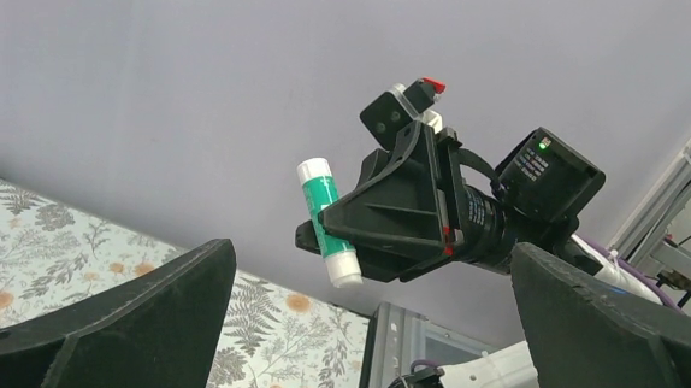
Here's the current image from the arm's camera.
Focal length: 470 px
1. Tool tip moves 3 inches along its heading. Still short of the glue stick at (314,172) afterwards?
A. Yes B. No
A.
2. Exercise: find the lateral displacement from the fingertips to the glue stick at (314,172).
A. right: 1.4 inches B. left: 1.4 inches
B.
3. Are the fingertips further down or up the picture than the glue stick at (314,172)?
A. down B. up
A.
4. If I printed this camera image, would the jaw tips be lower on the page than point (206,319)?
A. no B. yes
A.
